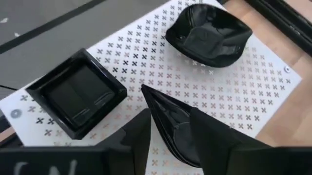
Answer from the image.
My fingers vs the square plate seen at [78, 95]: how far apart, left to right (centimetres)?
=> 8.6 centimetres to the left
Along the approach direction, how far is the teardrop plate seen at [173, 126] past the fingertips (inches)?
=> Approx. 1.0 inches
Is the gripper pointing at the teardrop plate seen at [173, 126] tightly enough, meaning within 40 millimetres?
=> Yes
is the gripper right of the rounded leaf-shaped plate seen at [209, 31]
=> No
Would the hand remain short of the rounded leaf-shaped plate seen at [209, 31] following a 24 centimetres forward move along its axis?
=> No
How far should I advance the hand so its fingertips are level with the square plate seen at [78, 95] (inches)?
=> Approx. 1.7 inches
